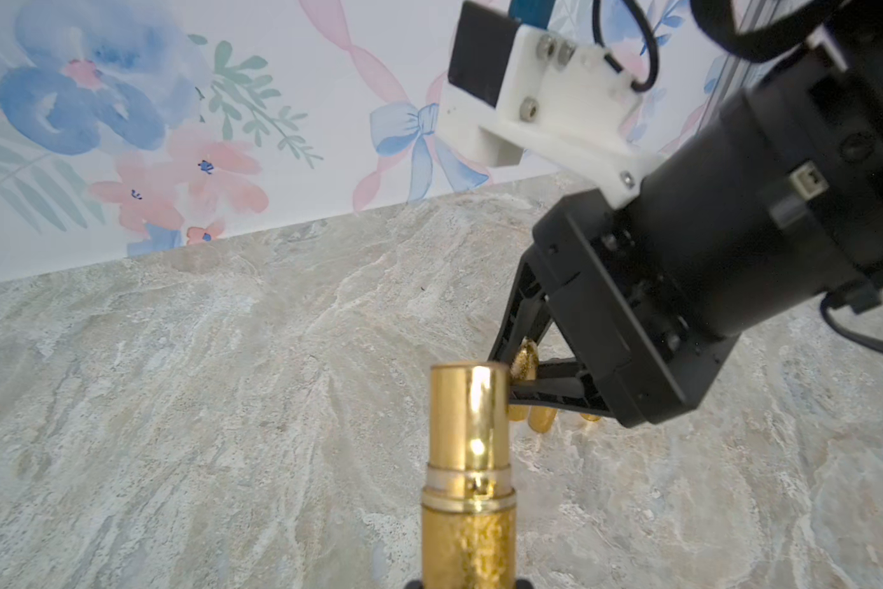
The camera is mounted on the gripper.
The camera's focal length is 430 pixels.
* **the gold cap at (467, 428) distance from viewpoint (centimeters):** 7.9
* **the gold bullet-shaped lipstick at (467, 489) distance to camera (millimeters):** 78
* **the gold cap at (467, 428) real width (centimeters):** 1.5
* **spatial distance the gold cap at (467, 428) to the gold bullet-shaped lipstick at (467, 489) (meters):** 0.010
